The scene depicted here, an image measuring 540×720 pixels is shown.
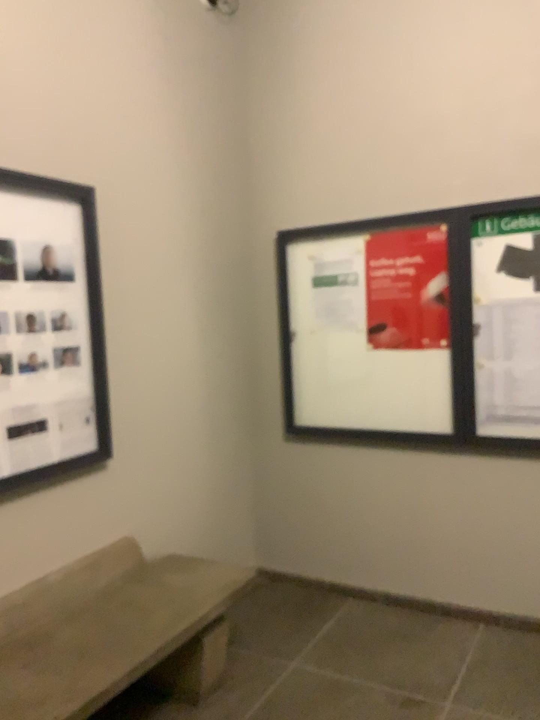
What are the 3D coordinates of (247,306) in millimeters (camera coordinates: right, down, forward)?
(-123, -262, 3498)

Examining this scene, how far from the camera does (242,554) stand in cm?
354

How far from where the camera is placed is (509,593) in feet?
9.43

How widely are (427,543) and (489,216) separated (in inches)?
63.8

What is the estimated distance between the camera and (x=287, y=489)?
3.46 metres

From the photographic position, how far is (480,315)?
2.85 m

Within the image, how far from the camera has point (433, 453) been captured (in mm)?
3018

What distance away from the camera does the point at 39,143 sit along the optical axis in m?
2.31

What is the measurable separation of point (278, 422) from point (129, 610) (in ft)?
4.65

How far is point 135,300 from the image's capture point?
2.79 m

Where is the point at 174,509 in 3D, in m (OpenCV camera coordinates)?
(-0.47, 0.78, 3.00)

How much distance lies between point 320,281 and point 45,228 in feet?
4.83

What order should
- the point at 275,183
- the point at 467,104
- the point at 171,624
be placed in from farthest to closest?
the point at 275,183 → the point at 467,104 → the point at 171,624

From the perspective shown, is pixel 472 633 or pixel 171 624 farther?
pixel 472 633

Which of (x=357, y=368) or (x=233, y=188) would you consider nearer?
(x=357, y=368)

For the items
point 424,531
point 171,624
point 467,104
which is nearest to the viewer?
point 171,624

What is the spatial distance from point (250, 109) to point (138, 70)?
2.63 feet

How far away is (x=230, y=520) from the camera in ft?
11.4

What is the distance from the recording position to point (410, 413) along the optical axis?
3.07 metres

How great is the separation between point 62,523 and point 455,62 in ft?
8.75

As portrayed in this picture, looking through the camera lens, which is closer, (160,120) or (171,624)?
(171,624)

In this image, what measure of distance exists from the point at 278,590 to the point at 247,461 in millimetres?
729

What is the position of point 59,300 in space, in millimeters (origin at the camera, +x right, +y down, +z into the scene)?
(-820, -200, 2373)
